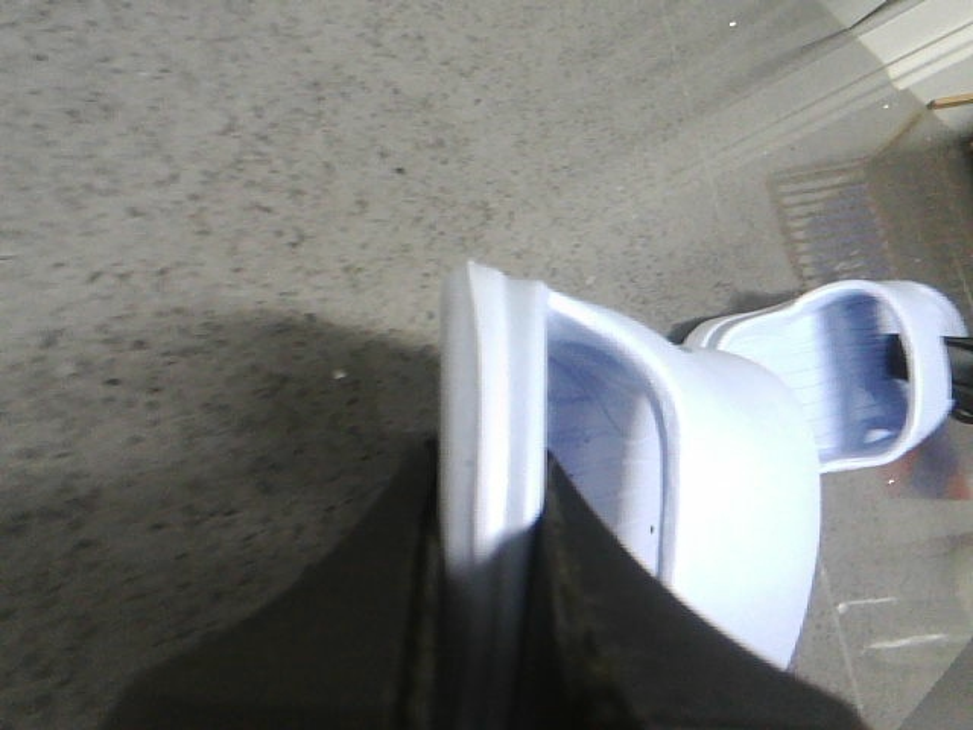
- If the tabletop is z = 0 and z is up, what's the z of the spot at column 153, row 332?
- Around 0.0 centimetres
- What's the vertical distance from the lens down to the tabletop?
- Around 17.2 centimetres
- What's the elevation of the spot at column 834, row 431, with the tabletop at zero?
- Around 3.2 centimetres
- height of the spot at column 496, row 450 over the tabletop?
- Around 10.2 centimetres
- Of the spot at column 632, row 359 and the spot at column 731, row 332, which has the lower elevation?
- The spot at column 731, row 332
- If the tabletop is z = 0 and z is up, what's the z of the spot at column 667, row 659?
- Around 13.2 centimetres
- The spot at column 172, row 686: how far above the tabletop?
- Around 11.0 centimetres
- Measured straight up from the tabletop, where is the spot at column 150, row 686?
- Around 10.9 centimetres
